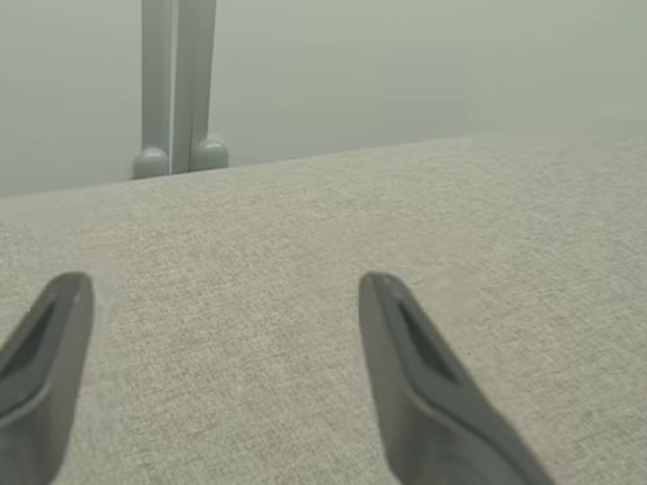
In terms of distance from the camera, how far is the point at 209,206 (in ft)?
1.146

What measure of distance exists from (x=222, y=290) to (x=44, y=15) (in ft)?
1.374

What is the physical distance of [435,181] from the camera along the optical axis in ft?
1.363

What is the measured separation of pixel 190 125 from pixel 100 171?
0.109 metres

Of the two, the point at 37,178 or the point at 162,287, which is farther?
the point at 37,178

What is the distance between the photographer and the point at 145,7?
61.2 cm

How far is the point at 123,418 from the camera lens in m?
0.206

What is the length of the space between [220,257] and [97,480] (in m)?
0.131

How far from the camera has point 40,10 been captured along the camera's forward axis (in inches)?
22.03

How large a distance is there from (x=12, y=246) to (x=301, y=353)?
0.472 ft

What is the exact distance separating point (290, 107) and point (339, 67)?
69mm

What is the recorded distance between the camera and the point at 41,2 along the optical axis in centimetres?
55.7

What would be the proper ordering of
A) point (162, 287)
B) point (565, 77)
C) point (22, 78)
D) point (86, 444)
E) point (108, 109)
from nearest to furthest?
point (86, 444), point (162, 287), point (22, 78), point (108, 109), point (565, 77)

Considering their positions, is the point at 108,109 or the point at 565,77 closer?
the point at 108,109

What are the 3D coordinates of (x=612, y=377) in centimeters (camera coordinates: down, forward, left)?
(5.1, 26.9, -10.6)

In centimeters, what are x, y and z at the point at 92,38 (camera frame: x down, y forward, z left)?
(-19.0, 59.9, 21.3)

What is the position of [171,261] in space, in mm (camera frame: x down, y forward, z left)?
(8, 289, 67)

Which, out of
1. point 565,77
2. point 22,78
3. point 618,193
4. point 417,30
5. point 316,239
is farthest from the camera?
point 565,77

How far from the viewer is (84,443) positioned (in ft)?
0.638

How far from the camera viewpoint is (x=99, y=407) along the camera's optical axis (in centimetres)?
20.8

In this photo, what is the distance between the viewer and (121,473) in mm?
189

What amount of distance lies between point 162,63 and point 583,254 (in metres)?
0.455

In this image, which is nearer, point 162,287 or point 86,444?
point 86,444
